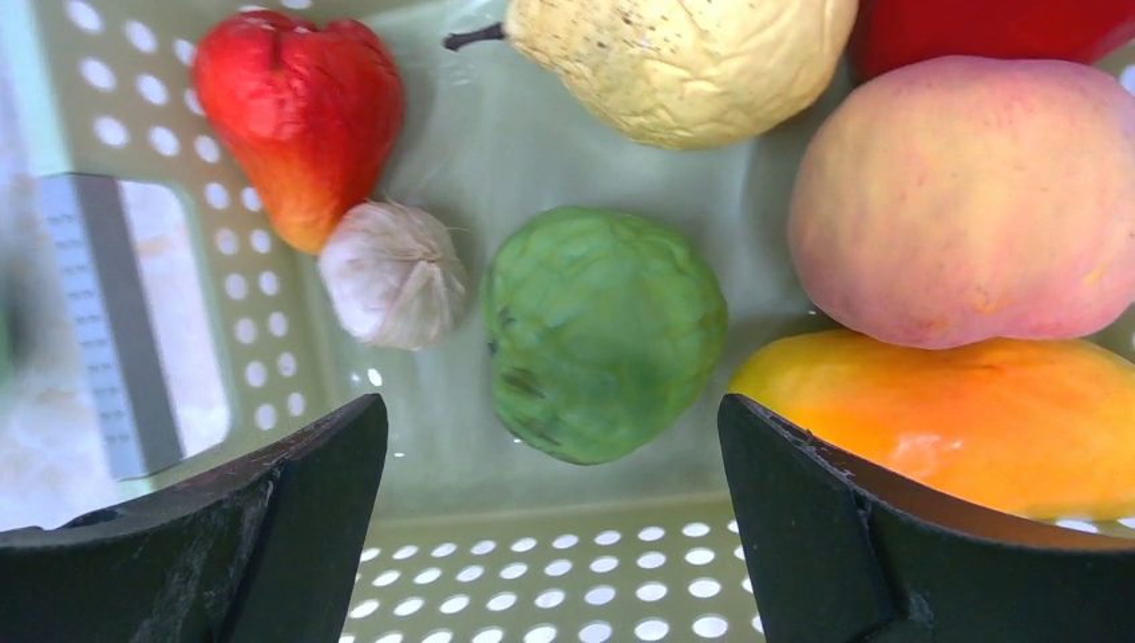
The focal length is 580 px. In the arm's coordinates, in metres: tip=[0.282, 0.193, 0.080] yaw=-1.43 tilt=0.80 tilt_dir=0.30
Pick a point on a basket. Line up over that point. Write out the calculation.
Basket: pixel (602, 576)
Where the gripper would land: (562, 393)
Error right in the picture ≈ 0.011 m
Error up in the picture ≈ -0.060 m
Picture right, in the arm's axes = (cos(yaw), sin(yaw)) = (cos(-1.43), sin(-1.43)) = (0.140, -0.990)
Picture up, in the arm's axes = (-sin(yaw), cos(yaw)) = (0.990, 0.140)
Move = error right * picture right + error up * picture up = 0.011 * (0.140, -0.990) + (-0.060) * (0.990, 0.140) = (-0.058, -0.019) m
New position = tip + move = (0.282, 0.193) + (-0.058, -0.019) = (0.224, 0.174) m
Length of the move = sqrt((-0.058)^2 + (-0.019)^2) = 0.061 m
Lined up before moving (within 0.02 m)? 0.061 >= 0.02, so no
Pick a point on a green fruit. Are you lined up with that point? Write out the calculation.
Green fruit: pixel (602, 328)
Where the gripper would land: (562, 393)
Error right in the picture ≈ 0.012 m
Error up in the picture ≈ 0.019 m
Picture right, in the arm's axes = (cos(yaw), sin(yaw)) = (cos(-1.43), sin(-1.43)) = (0.140, -0.990)
Picture up, in the arm's axes = (-sin(yaw), cos(yaw)) = (0.990, 0.140)
Move = error right * picture right + error up * picture up = 0.012 * (0.140, -0.990) + 0.019 * (0.990, 0.140) = (0.020, -0.009) m
New position = tip + move = (0.282, 0.193) + (0.020, -0.009) = (0.302, 0.184) m
Length of the move = sqrt(0.020^2 + (-0.009)^2) = 0.022 m
Lined up (within 0.02 m)? 0.022 >= 0.02, so no
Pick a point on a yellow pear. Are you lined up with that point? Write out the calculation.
Yellow pear: pixel (681, 54)
Where the gripper would land: (562, 393)
Error right in the picture ≈ 0.031 m
Error up in the picture ≈ 0.083 m
Picture right, in the arm's axes = (cos(yaw), sin(yaw)) = (cos(-1.43), sin(-1.43)) = (0.140, -0.990)
Picture up, in the arm's axes = (-sin(yaw), cos(yaw)) = (0.990, 0.140)
Move = error right * picture right + error up * picture up = 0.031 * (0.140, -0.990) + 0.083 * (0.990, 0.140) = (0.087, -0.019) m
New position = tip + move = (0.282, 0.193) + (0.087, -0.019) = (0.369, 0.174) m
Length of the move = sqrt(0.087^2 + (-0.019)^2) = 0.089 m
Lined up (within 0.02 m)? 0.089 >= 0.02, so no
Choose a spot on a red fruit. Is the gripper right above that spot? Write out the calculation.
Red fruit: pixel (303, 122)
Where the gripper would land: (562, 393)
Error right in the picture ≈ -0.074 m
Error up in the picture ≈ 0.076 m
Picture right, in the arm's axes = (cos(yaw), sin(yaw)) = (cos(-1.43), sin(-1.43)) = (0.140, -0.990)
Picture up, in the arm's axes = (-sin(yaw), cos(yaw)) = (0.990, 0.140)
Move = error right * picture right + error up * picture up = -0.074 * (0.140, -0.990) + 0.076 * (0.990, 0.140) = (0.065, 0.084) m
New position = tip + move = (0.282, 0.193) + (0.065, 0.084) = (0.347, 0.277) m
Length of the move = sqrt(0.065^2 + 0.084^2) = 0.106 m
Lined up (within 0.02 m)? 0.106 >= 0.02, so no
